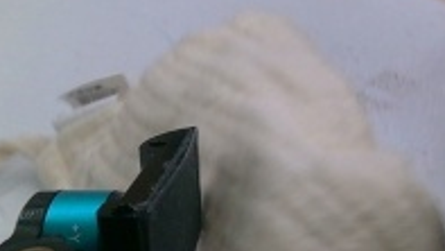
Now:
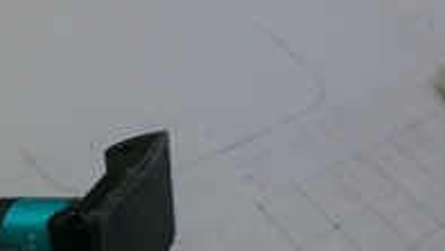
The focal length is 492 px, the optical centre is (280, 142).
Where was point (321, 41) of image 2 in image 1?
[0, 131]
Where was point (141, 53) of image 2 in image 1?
out of view
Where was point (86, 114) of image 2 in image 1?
out of view
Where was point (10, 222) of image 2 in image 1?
on the gripper
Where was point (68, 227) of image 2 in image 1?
on the gripper
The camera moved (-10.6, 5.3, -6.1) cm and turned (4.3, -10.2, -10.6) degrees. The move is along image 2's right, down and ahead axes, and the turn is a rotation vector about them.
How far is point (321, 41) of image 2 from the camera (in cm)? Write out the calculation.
Match in image 1: (0, 131)
Lens distortion: small
With the camera's turn undone = (0, 131) rotated by (-4.3, 10.2, 10.6) degrees = (109, 128)
Parallax in x = 109 − 321 = -212 px
Pixels from centre = 109 − 280 = -171 px
Depth = (focal length × move right − pixels from centre × move ahead) ÷ parallax = (492 × (-10.6) − (-171) × (-6.1)) ÷ (-212) = (-5215.2 − 1043.1) ÷ (-212) = -6258.3 ÷ (-212) = 29.5 cm
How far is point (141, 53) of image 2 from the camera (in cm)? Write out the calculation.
Match in image 1: out of view, so can't triangulate
Depth ≈ 25.1 cm
